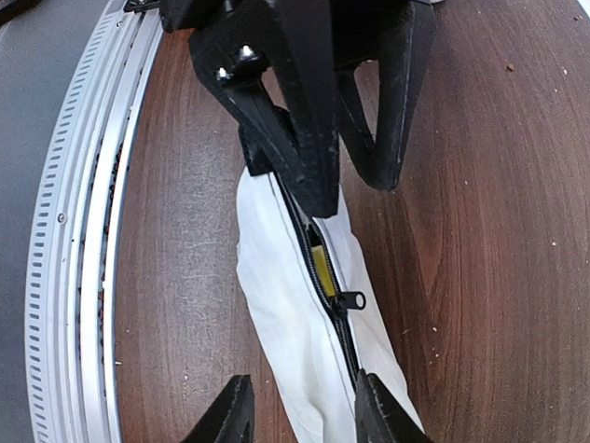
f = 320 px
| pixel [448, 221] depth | 0.25 metres |
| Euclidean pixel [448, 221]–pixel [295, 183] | 0.18 metres |
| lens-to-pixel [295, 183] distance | 0.12 metres |
